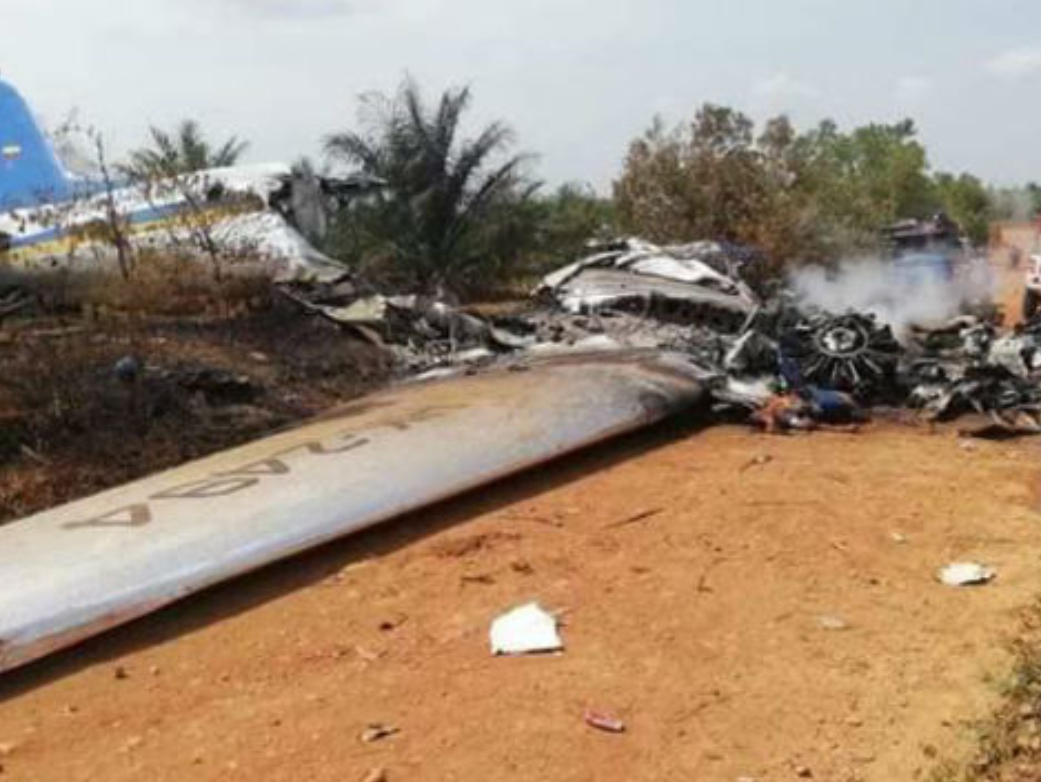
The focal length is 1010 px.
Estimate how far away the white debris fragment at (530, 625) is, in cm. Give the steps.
Opposite edges: (488, 635), (561, 635)
True span ~ 32.0 cm
Span in pixels = 561 - 488 = 73 px
Distance = focal length * true span / span in pixels = 1010 * 32.0 / 73 = 442.7 cm
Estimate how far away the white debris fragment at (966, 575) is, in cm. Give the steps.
Opposite edges: (937, 574), (996, 574)
True span ~ 30.1 cm
Span in pixels = 996 - 937 = 59 px
Distance = focal length * true span / span in pixels = 1010 * 30.1 / 59 = 515.3 cm
